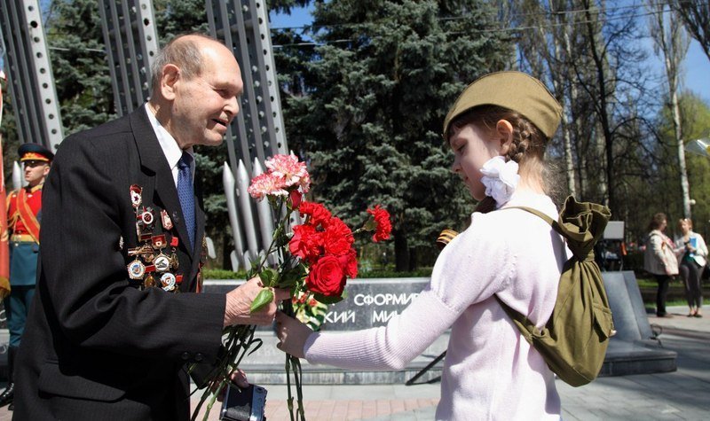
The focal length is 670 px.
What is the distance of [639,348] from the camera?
7.66 metres

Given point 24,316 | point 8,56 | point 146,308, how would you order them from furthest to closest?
point 8,56 > point 24,316 > point 146,308

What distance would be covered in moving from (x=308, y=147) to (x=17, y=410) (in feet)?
60.2

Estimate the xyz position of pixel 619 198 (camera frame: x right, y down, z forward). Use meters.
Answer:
(12.84, -0.56, 32.44)

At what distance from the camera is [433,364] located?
627 cm

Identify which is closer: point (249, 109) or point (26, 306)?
point (26, 306)

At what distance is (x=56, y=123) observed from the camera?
1062 centimetres

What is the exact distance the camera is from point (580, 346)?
1.65 meters

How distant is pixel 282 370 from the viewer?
21.7ft

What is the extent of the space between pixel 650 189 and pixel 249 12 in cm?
3116

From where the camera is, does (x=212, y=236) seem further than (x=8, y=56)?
Yes

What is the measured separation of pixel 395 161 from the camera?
61.0 feet

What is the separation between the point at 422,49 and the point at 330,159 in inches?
160

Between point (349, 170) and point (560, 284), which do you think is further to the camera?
point (349, 170)

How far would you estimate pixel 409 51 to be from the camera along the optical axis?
18.5m

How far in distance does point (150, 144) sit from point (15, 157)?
78.3 ft

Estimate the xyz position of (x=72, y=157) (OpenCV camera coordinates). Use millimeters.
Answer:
(-693, -131, 1636)

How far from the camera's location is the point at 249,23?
448 inches

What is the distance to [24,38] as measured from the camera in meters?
10.8

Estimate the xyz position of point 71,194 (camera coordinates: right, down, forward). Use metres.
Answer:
(-0.67, -0.04, 1.58)

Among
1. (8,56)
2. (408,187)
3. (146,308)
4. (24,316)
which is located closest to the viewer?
(146,308)

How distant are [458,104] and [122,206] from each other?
3.03 ft
